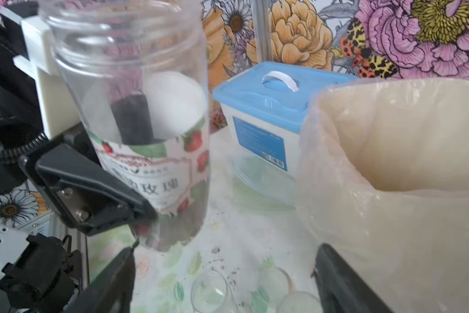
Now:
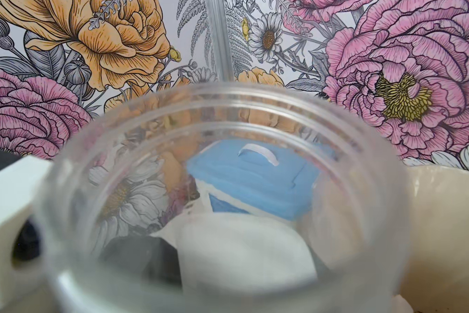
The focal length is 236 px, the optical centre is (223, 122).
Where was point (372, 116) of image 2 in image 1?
[404, 41]
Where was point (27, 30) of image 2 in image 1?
out of view
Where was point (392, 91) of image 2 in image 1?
[428, 11]
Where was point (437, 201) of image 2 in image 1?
[438, 114]
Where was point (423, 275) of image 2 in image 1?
[415, 184]
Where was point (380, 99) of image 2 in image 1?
[415, 21]
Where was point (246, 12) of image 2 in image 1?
out of view
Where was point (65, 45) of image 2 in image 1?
out of view
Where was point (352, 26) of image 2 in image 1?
out of view
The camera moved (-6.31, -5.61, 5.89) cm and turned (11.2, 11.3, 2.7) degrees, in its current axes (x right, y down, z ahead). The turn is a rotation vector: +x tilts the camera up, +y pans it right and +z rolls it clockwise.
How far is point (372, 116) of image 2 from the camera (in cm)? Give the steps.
Same point in image 1: (404, 41)
Lens distortion: small, but non-square pixels can throw off triangulation
Depth by eye ~ 51.8 cm
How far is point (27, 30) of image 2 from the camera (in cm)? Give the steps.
Same point in image 1: out of view, so can't triangulate
Depth by eye ~ 44.5 cm
